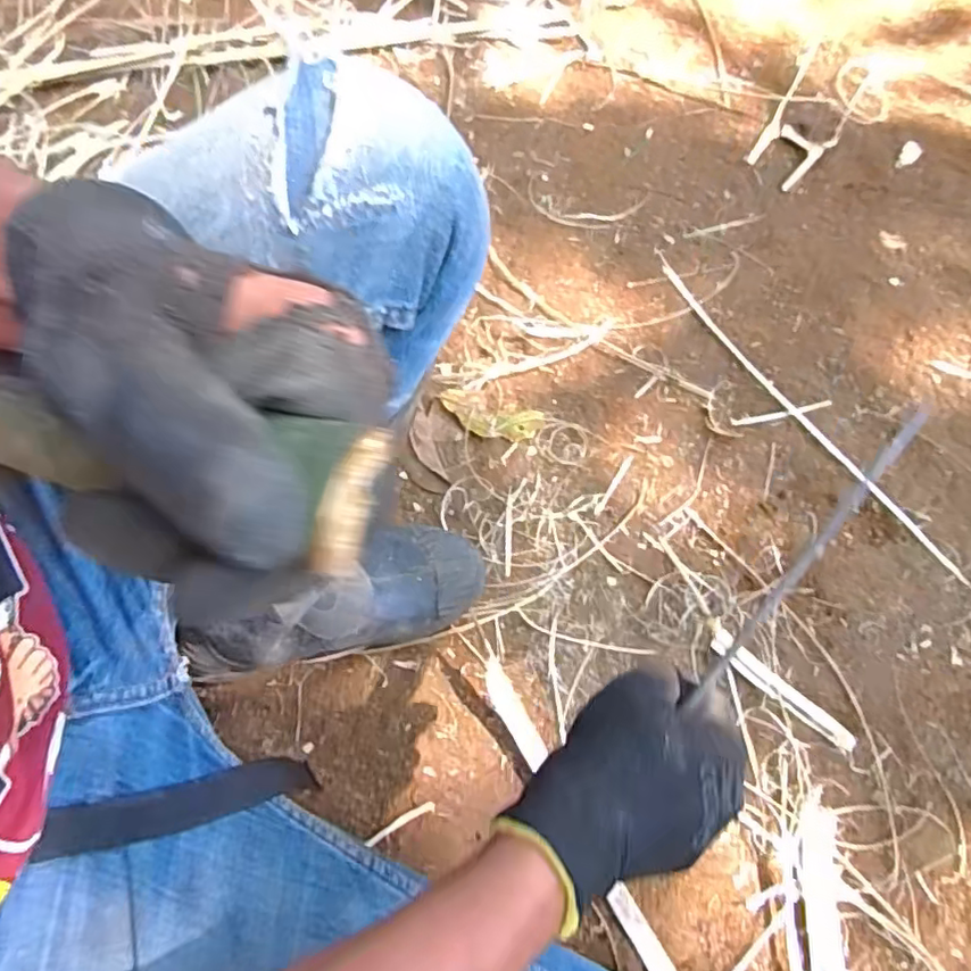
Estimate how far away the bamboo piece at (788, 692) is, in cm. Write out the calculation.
Edge pixels: (712, 635), (853, 751)
Physical size ~ 16.2 cm
Size in the image = sqrt((853 - 712)**2 + (751 - 635)**2) = 183 px
Focal length ~ 680 px
Distance from the camera = focal length * physical size / size in the image = 680 * 16.2 / 183 = 60.2 cm
